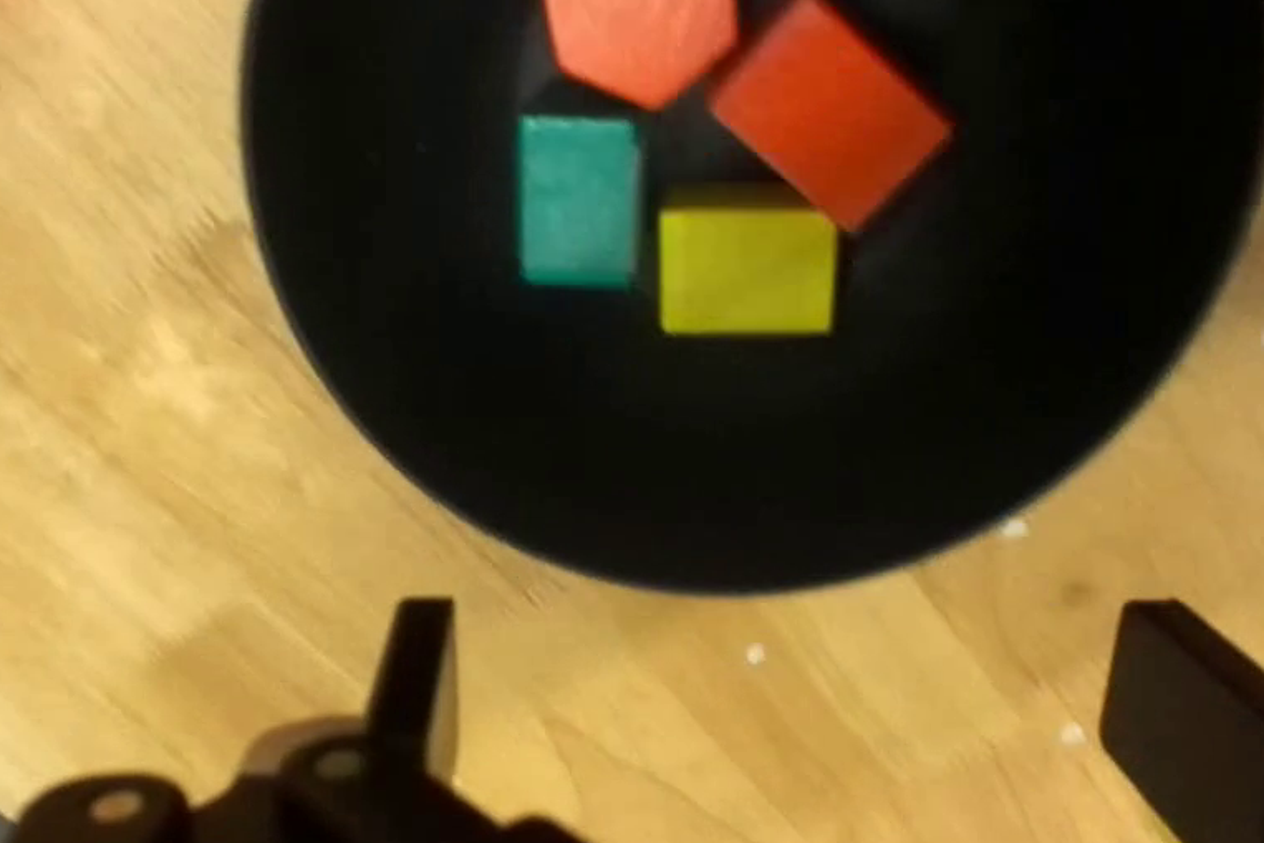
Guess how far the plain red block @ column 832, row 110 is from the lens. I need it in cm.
about 22.1 cm
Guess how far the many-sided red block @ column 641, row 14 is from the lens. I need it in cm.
about 22.6 cm
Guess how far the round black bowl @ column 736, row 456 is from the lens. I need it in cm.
about 27.7 cm
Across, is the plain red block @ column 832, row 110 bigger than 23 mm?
yes
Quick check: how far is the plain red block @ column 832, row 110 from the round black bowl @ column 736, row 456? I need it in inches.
about 3.2 in
